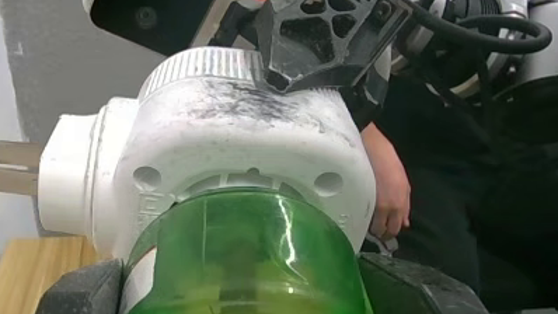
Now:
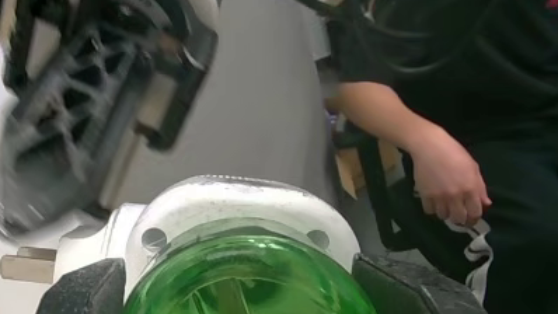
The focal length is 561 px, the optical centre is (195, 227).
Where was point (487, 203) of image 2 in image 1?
[405, 224]
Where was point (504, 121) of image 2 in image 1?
[439, 153]
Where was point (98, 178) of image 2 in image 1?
moved
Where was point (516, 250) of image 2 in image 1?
hidden
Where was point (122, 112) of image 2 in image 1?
moved
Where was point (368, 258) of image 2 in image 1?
on the gripper
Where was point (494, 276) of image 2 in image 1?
hidden
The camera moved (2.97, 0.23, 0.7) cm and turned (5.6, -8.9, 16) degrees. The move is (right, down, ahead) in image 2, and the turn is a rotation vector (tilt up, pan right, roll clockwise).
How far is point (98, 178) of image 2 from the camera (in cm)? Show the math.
In image 1: it moved, so can't triangulate
Estimated depth ≈ 11.7 cm
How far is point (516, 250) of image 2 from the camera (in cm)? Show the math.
In image 1: hidden, so can't triangulate
Estimated depth ≈ 83.4 cm
